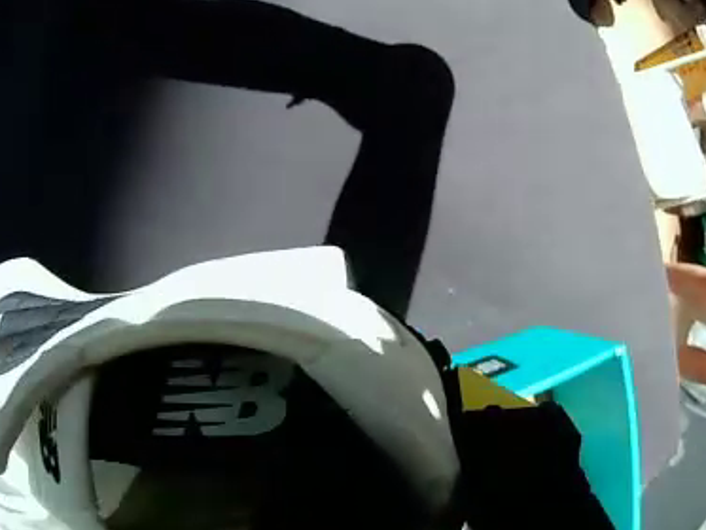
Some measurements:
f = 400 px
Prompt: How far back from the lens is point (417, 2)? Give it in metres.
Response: Approximately 0.399 metres.

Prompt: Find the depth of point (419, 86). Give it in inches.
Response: Approximately 15.8 inches.

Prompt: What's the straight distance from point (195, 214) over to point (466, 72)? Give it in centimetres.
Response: Approximately 33.4 centimetres.

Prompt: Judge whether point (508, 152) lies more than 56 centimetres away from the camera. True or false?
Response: False.

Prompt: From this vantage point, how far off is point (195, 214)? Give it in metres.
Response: Approximately 0.378 metres.

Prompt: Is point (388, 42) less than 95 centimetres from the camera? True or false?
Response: True.

